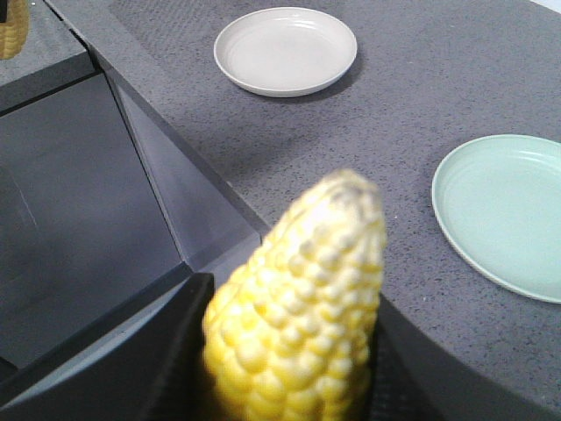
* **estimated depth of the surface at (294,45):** 64.0 cm
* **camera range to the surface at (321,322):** 7.7 cm
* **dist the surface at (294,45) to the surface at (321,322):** 61.3 cm
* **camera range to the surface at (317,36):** 64.9 cm
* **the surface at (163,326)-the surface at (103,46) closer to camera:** the surface at (163,326)
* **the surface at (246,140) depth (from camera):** 52.8 cm
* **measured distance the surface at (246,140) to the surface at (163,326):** 45.1 cm
